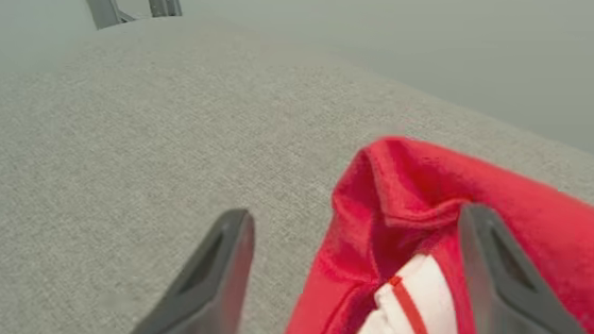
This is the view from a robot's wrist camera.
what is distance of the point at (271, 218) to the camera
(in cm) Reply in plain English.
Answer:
The point at (271, 218) lies at roughly 25.8 cm from the camera.
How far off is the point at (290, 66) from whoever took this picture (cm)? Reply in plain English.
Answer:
From the lens, the point at (290, 66) is about 40.7 cm away.
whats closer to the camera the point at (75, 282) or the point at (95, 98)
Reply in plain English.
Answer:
The point at (75, 282) and the point at (95, 98) differ in depth, and the closer of them is the point at (75, 282).
